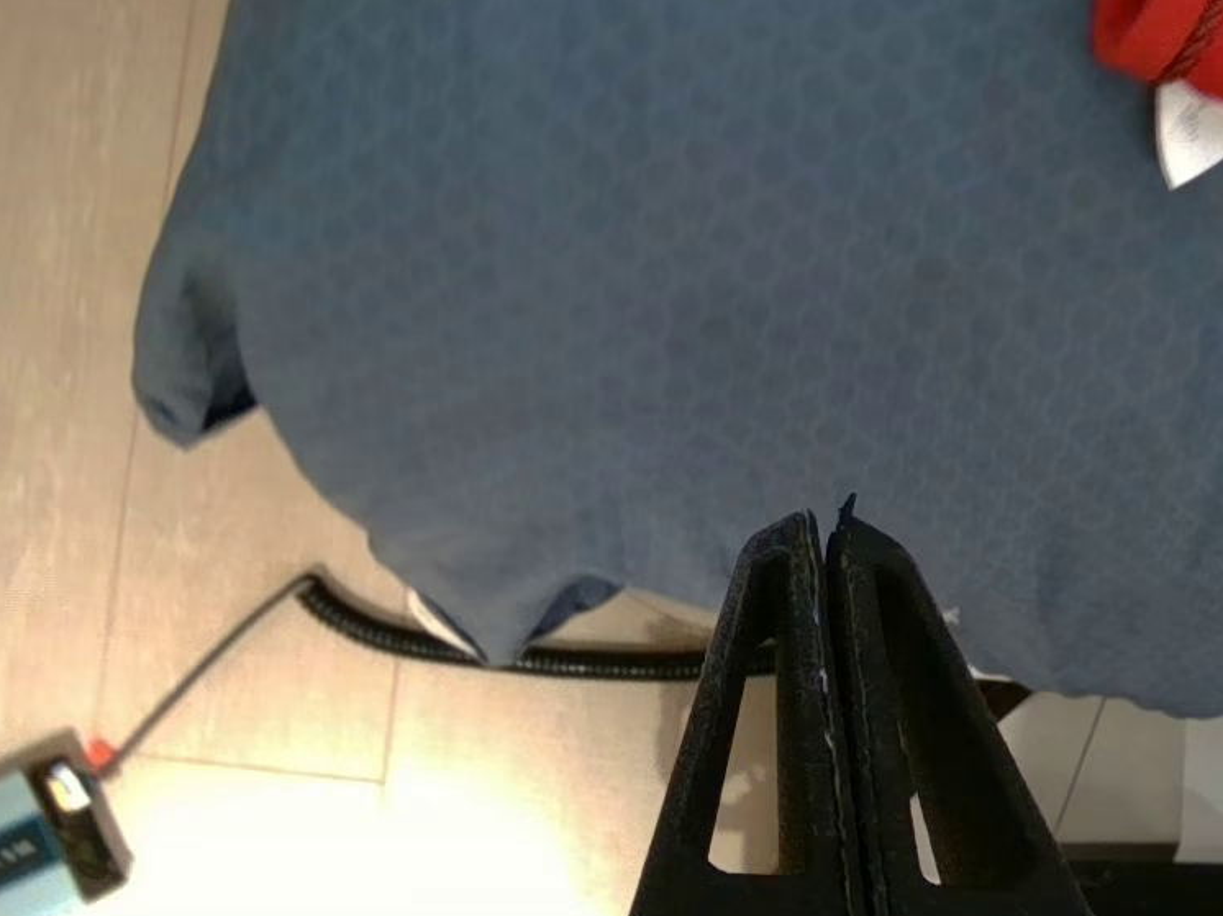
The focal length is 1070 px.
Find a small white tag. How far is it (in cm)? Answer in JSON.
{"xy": [1204, 125], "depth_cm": 18.1}
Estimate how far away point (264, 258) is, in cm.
21.7
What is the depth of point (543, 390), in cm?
21.8
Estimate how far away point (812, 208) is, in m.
0.196
